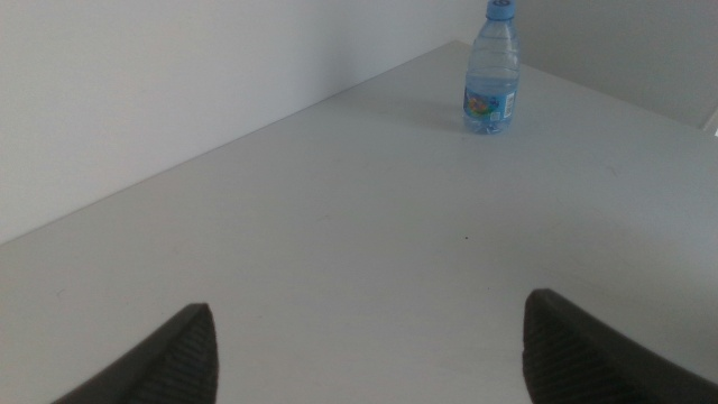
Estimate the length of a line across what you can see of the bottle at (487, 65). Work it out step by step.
True size ~ 6.3 cm
Opposite edges: (467, 62), (519, 70)
Apparent size = sqrt((519 - 467)**2 + (70 - 62)**2) = 53 px
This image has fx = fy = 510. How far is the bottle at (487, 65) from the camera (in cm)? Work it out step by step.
Distance = focal length * true size / apparent size = 510 * 6.3 / 53 = 60.6 cm
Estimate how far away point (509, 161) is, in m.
0.620
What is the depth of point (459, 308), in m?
0.459
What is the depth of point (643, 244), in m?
0.507
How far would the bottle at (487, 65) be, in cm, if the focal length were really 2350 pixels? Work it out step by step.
Distance = focal length * true size / apparent size = 2350 * 6.3 / 53 = 279.3 cm
